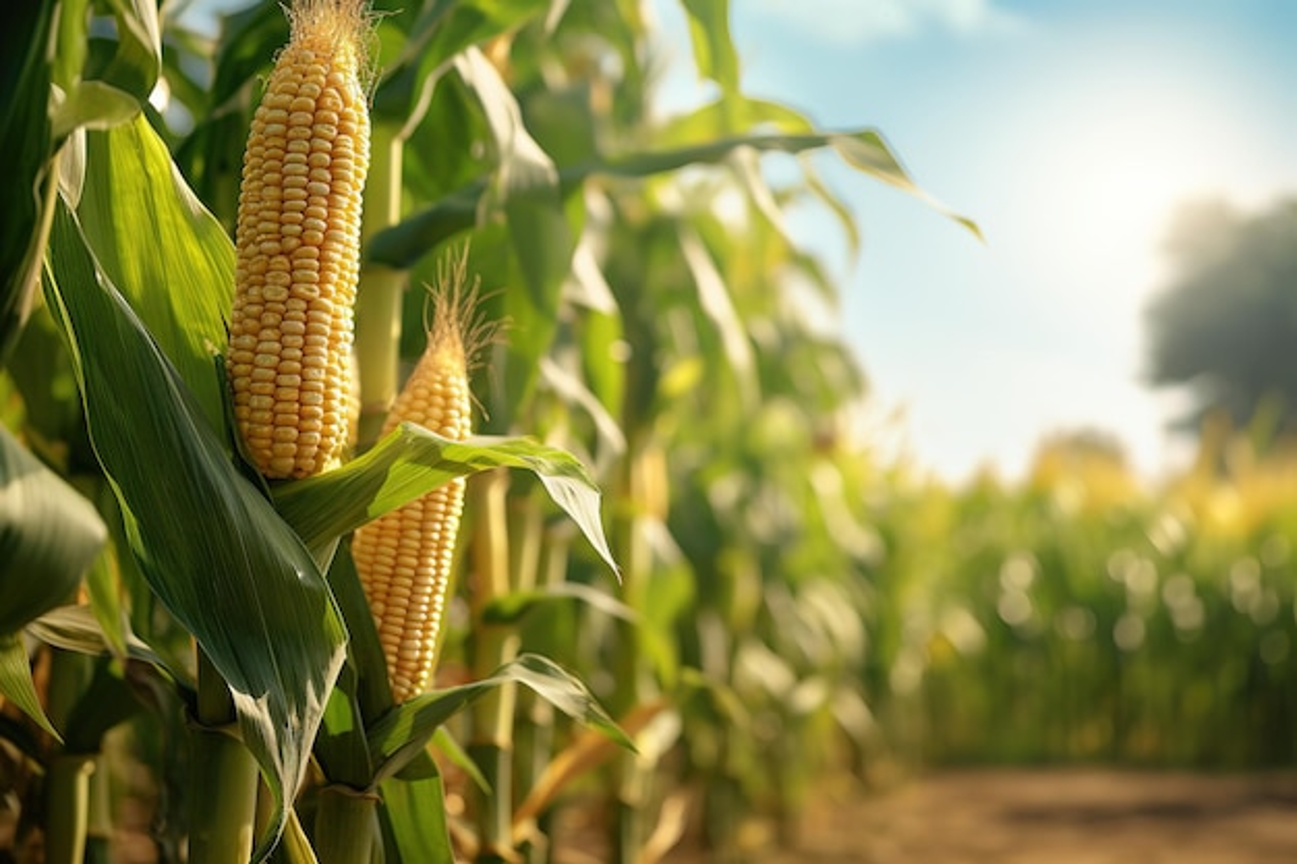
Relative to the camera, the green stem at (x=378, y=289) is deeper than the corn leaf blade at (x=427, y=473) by 16.2 cm.
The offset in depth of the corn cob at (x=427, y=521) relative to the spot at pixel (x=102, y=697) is -14.4 cm.
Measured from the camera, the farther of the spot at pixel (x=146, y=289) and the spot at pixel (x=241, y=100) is the spot at pixel (x=241, y=100).
